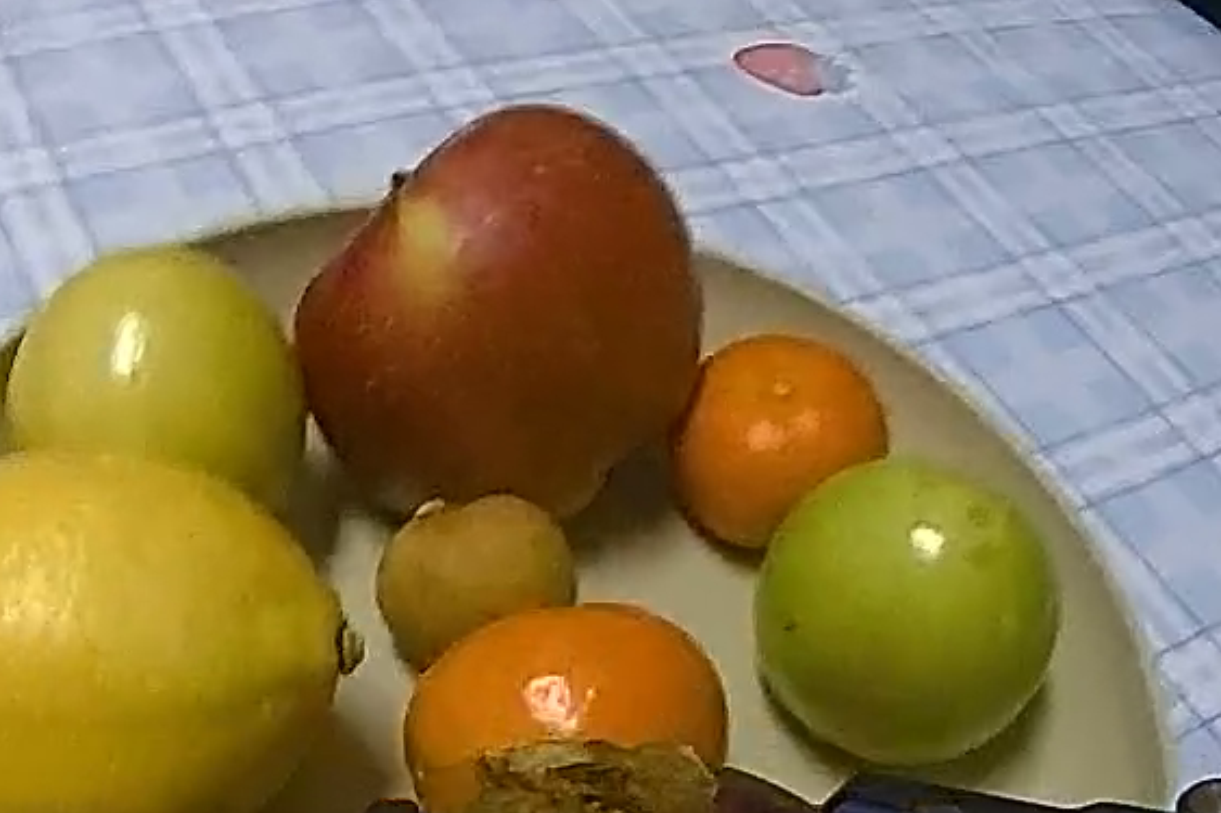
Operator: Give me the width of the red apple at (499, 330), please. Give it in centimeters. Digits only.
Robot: 6.5
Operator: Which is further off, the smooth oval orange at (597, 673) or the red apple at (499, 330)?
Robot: red apple
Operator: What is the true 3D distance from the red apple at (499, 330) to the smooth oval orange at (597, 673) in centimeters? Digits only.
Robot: 5.8
